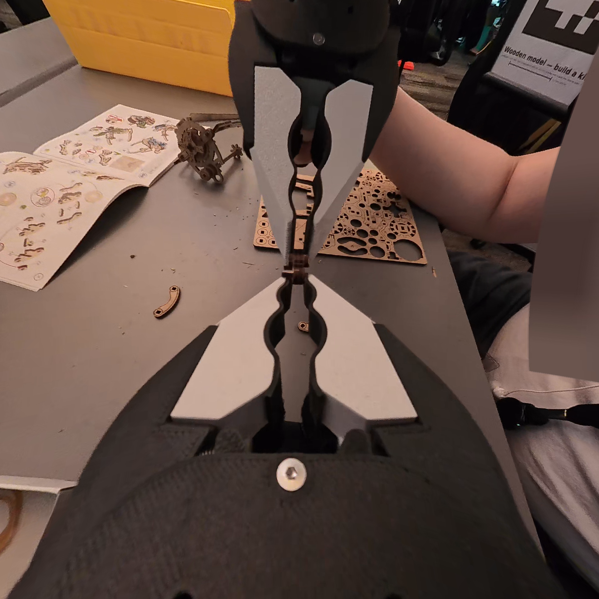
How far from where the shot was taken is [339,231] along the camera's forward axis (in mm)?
274

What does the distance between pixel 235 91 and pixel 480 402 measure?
259mm

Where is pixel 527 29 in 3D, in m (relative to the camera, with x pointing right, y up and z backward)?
(0.461, 0.547, -0.509)

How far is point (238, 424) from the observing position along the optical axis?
0.07 m

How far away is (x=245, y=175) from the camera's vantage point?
0.31 m

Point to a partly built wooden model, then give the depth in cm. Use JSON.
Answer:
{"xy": [201, 152], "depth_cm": 26.9}

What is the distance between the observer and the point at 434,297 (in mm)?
241

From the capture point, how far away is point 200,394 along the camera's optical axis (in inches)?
2.77

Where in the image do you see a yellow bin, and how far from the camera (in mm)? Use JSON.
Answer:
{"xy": [146, 42], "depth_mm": 377}

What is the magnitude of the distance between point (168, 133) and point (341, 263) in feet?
0.99

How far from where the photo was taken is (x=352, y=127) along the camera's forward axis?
0.14m

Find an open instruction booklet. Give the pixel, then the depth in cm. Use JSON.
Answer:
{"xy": [65, 194], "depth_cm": 23.5}

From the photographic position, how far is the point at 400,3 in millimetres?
1437

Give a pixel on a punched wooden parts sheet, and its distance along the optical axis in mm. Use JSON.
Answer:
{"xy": [372, 223], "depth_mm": 282}

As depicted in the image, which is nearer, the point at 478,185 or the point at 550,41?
the point at 478,185

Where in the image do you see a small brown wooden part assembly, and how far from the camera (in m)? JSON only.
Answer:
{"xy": [294, 267], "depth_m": 0.141}

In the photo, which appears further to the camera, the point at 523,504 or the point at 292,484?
the point at 523,504

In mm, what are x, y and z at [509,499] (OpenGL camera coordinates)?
(42, -40, -50)

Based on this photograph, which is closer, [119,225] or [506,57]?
[119,225]

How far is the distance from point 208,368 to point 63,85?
0.57 metres

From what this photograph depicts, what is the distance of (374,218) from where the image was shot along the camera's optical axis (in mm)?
288
